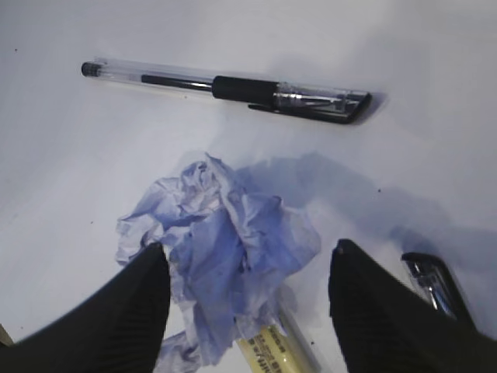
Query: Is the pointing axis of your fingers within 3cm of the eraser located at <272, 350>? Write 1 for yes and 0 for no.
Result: 0
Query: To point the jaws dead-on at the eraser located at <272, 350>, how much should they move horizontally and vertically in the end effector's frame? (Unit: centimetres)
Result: Right by 1.1cm and down by 6.1cm.
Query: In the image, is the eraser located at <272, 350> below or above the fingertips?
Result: Below.
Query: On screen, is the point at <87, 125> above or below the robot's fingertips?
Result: Above.
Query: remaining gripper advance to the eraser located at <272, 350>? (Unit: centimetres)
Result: 1.5cm.
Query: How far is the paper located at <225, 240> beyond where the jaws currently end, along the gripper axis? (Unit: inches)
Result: 0.4in.
